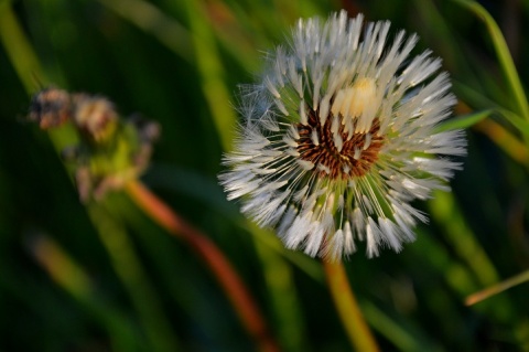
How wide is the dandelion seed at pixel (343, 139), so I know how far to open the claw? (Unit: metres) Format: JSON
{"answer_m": 0.036}

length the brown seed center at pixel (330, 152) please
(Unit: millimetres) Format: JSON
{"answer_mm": 12}

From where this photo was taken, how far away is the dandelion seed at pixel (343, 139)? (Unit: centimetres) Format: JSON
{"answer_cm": 16.9}

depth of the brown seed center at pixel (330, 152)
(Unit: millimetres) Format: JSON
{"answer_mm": 171}

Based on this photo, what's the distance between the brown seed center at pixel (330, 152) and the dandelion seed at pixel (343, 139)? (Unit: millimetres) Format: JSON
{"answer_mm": 3}

